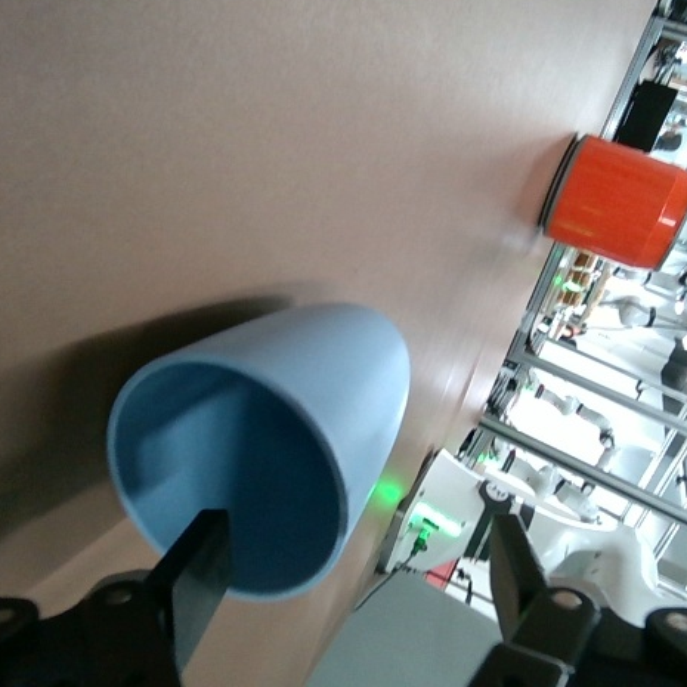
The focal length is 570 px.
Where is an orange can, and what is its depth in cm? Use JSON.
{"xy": [621, 203], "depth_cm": 88.4}
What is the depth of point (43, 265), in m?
0.125
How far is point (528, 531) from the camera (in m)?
0.860
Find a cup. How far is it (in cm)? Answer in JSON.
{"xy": [266, 443], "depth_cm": 21.8}
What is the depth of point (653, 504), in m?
1.452
